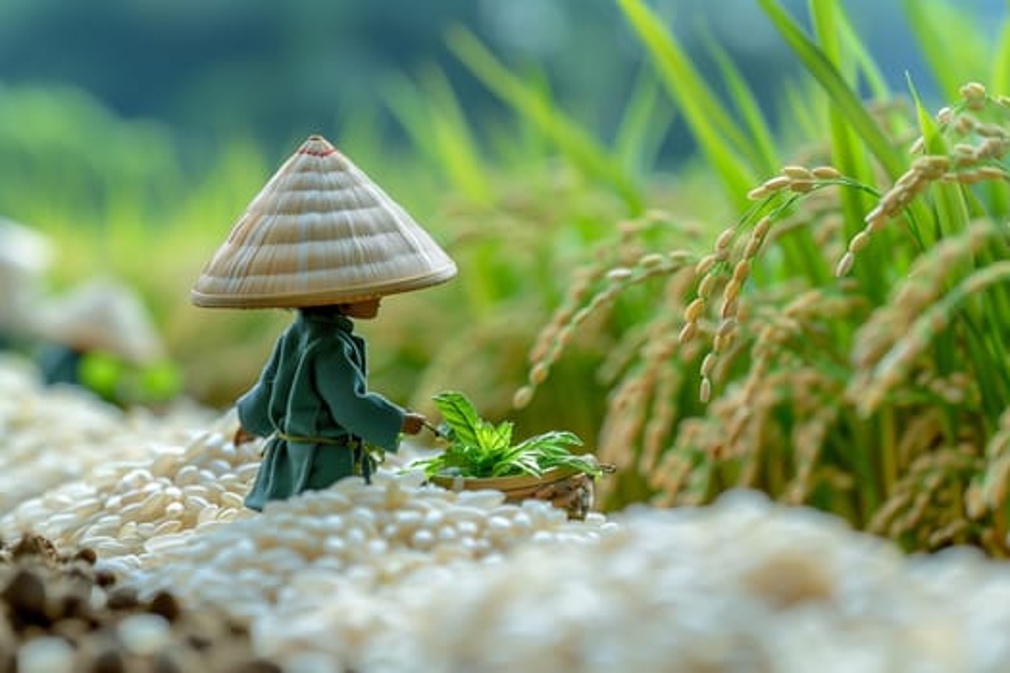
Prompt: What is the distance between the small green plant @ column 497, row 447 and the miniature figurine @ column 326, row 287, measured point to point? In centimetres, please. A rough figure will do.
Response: Close to 7cm.

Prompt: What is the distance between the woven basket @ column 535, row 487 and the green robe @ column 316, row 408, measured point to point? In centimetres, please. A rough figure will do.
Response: Close to 6cm.

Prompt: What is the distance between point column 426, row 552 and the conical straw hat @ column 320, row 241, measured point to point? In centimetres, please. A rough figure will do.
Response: Close to 8cm.

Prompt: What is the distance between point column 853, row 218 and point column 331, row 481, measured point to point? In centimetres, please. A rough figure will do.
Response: Close to 16cm.

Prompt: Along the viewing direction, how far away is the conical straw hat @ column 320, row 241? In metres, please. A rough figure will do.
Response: Somewhere near 0.47m.

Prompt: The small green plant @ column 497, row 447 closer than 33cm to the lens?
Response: No.

